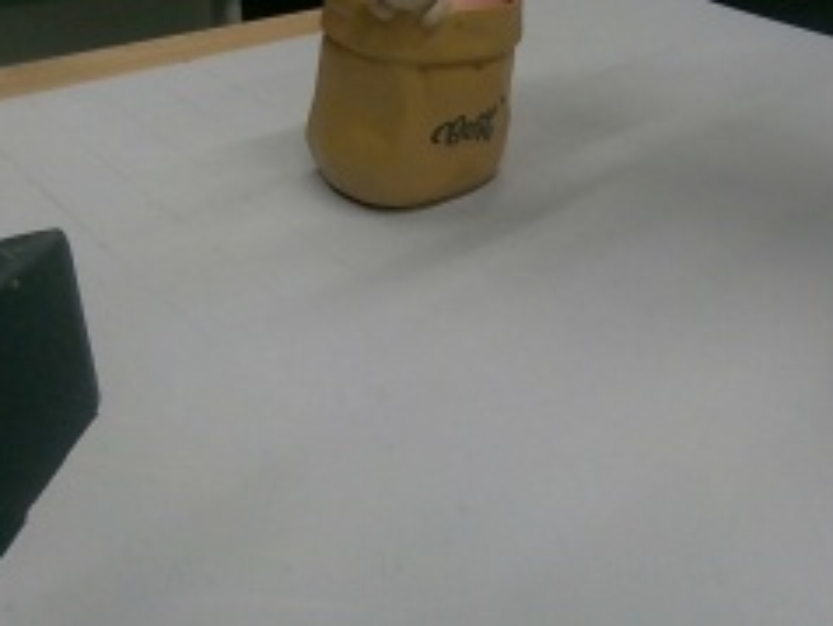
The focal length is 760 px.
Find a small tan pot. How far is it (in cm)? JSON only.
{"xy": [407, 120], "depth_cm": 28.1}
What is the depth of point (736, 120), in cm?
41.5
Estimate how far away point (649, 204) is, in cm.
32.7
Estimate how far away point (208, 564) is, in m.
0.170
